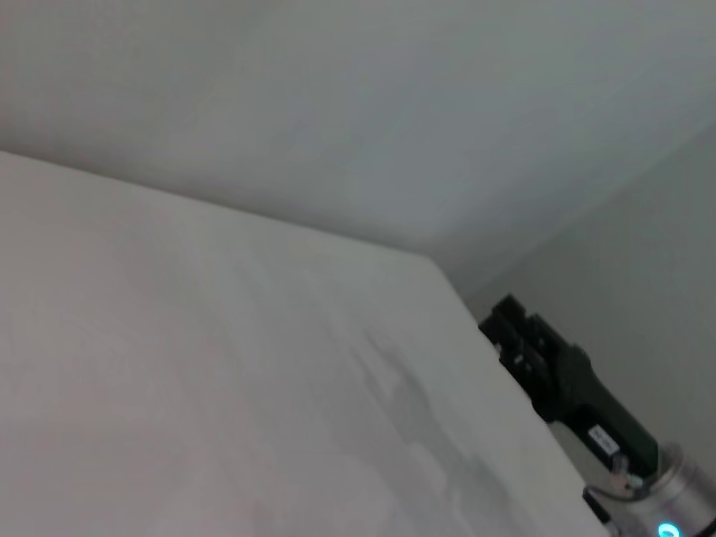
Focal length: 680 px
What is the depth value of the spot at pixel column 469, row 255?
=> Around 36.3 inches.
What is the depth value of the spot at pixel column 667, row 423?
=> Around 34.5 inches.
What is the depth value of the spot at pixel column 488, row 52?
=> Around 21.2 inches.
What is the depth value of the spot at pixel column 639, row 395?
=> Around 35.3 inches.
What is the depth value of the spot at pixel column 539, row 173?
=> Around 31.2 inches.
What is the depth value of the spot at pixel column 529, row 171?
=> Around 30.5 inches.
